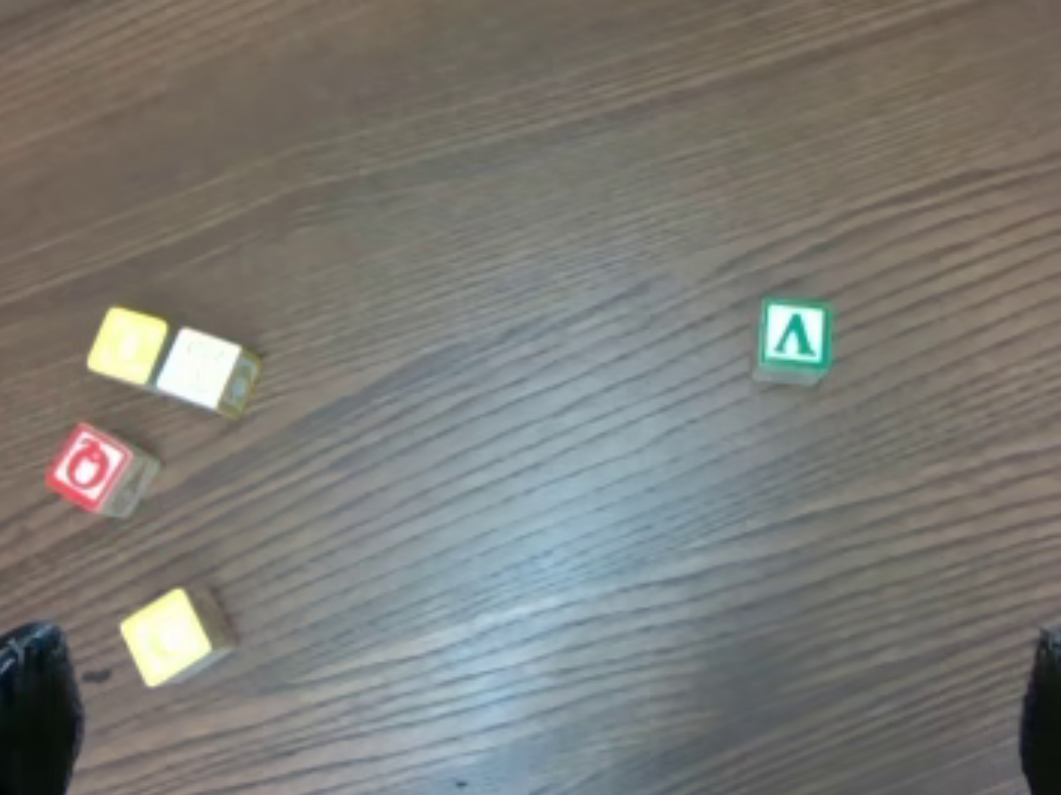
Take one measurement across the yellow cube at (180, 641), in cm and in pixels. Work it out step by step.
Physical span ≈ 3.2 cm
Edge pixels: (160, 600), (195, 671)
Apparent span = √((195 − 160)² + (671 − 600)²) = 79 px
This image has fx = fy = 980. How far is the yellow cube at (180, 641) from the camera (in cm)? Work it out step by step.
Depth = focal length × physical span ÷ apparent span = 980 × 3.2 ÷ 79 = 39.7 cm
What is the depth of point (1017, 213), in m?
0.451
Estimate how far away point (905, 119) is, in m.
0.469
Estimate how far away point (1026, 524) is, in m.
0.413
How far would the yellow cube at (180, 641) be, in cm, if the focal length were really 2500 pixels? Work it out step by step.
Depth = focal length × physical span ÷ apparent span = 2500 × 3.2 ÷ 79 = 101.3 cm
